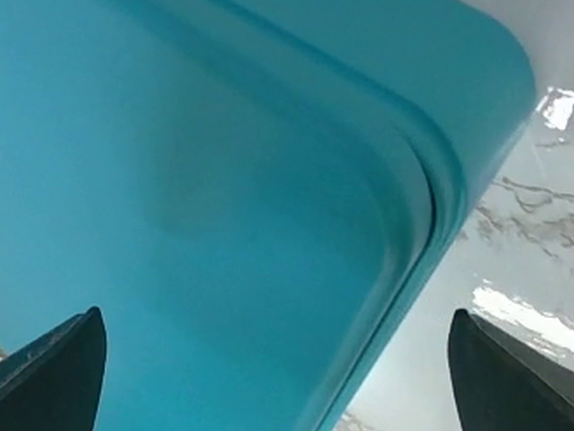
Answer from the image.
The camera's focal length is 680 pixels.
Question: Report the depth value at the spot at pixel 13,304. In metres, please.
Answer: 0.236m

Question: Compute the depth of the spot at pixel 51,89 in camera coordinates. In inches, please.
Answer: 6.2in

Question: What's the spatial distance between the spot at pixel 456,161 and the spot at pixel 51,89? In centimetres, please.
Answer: 9.4cm

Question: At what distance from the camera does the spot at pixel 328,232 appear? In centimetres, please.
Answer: 12.9cm

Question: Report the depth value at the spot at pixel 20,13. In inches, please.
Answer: 6.0in

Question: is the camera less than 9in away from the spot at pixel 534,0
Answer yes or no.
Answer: yes

